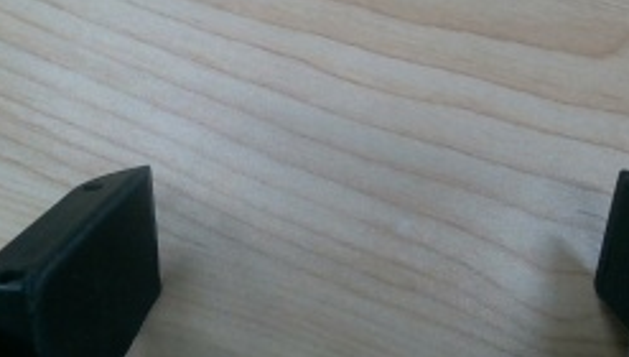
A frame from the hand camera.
At what distance from the camera does the point at 187,105 appear? Round it. Answer in a sentence.

The camera is 6 inches from the point at 187,105.

is there a pale wooden table here

Yes

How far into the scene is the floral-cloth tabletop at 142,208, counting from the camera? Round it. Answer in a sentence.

I don't see the floral-cloth tabletop anywhere in the frame.

Would you say the point at 569,133 is behind the point at 62,350, depth-wise, from the camera's view?

Yes

